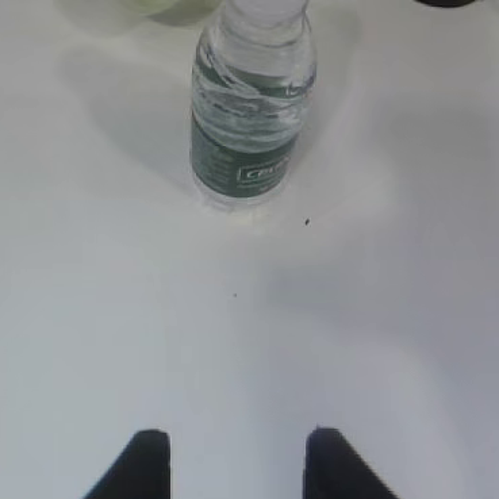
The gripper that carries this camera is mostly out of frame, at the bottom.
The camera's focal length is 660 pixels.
Along the approach vector, what's the offset from the TCP to the bottle (cm)?
22.2 centimeters

In the wrist camera image, what side-to-side and up-down translation aligns the tool tip with the bottle (cm)?
right 0.9 centimeters, up 4.5 centimeters

